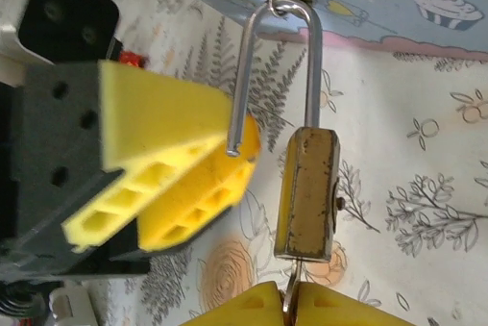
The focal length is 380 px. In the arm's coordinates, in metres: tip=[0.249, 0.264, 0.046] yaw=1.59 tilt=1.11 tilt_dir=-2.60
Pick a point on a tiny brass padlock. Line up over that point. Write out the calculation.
Tiny brass padlock: at (306, 194)
Where the gripper would land: (368, 309)
Gap right in the picture ≈ 0.022 m (as if seen from straight overhead; perspective puts the point's pixel left of the landing spot)
Gap up in the picture ≈ 0.018 m
Picture right, in the arm's axes = (cos(yaw), sin(yaw)) = (cos(1.59), sin(1.59)) = (-0.019, 1.000)
Picture up, in the arm's axes = (-sin(yaw), cos(yaw)) = (-1.000, -0.019)
Move = gap right × picture right + gap up × picture up = 0.022 × (-0.019, 1.000) + 0.018 × (-1.000, -0.019) = (-0.018, 0.022) m
Goal = tip + move = (0.249, 0.264) + (-0.018, 0.022) = (0.231, 0.286) m
Length of the move = √((-0.018)² + 0.022²) = 0.028 m
Lined up to begin with (within 0.02 m)? 0.028 ≥ 0.02, so no
